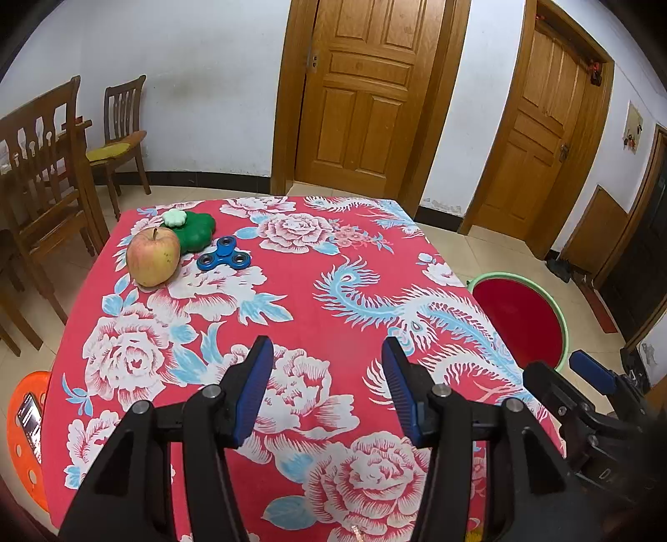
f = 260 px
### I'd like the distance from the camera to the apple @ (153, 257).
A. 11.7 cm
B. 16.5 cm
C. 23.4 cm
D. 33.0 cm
C

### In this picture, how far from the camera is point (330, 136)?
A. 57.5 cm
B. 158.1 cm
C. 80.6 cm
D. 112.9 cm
B

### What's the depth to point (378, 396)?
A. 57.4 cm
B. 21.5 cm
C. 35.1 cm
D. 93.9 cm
B

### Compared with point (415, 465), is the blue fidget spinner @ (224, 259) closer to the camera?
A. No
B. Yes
A

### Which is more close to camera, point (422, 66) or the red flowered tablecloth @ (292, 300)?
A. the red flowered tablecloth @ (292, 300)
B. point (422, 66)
A

